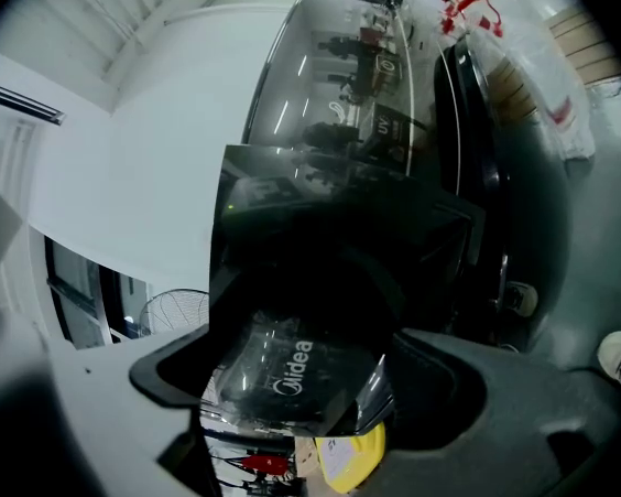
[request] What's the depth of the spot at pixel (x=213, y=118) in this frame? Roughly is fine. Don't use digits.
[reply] Seventy-two centimetres.
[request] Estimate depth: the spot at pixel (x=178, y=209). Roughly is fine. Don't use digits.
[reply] Seventy-eight centimetres.
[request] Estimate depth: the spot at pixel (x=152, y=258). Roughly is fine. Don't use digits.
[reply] Seventy-eight centimetres.
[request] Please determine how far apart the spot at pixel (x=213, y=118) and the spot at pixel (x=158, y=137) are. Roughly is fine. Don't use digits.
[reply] Thirty-nine centimetres.
